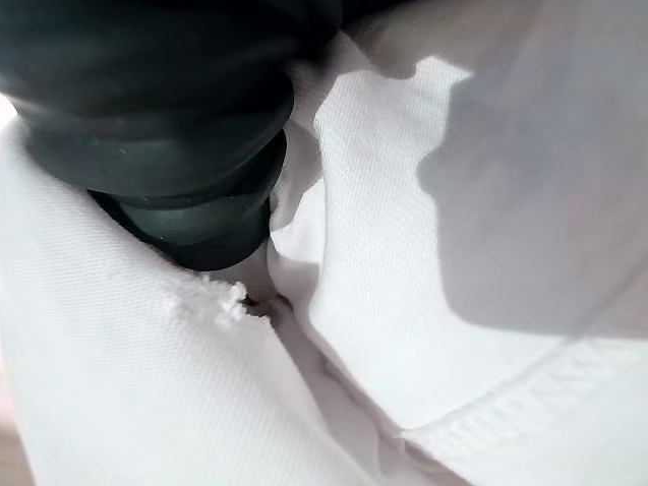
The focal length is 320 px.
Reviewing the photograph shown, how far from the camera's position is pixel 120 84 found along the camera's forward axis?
0.043 meters

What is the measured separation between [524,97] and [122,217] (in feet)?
0.264

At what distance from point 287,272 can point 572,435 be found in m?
0.071

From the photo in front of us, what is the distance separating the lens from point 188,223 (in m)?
0.061

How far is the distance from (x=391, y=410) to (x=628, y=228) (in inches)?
2.36

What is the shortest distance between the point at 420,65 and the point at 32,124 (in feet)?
0.225

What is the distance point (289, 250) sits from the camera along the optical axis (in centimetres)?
8.0

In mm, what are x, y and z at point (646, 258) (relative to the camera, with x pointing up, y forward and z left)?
(-3, 60, -58)

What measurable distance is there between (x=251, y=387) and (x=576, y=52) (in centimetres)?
8.7

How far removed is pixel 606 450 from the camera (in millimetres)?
66

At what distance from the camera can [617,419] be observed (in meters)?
0.063

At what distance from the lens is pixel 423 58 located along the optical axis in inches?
2.51

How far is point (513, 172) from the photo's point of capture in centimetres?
6.4

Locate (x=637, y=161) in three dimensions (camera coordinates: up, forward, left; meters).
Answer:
(0.015, 0.061, -0.057)

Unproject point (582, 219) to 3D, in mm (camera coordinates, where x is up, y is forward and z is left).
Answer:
(4, 63, -49)

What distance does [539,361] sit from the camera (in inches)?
2.53

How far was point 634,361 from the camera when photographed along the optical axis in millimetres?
58

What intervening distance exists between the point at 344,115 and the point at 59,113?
4.6 cm
